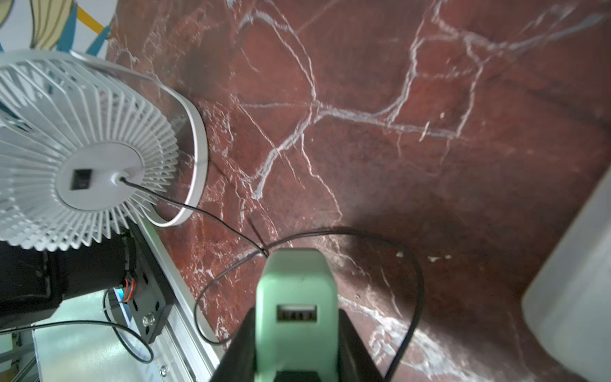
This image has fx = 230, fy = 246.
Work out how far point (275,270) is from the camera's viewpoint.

7.6 cm

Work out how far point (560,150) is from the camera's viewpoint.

9.7 cm

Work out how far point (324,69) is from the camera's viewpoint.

15.2 cm

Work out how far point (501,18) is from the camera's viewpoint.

10.6 cm

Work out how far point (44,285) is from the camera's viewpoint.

19.7 cm

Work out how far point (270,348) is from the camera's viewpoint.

7.1 cm

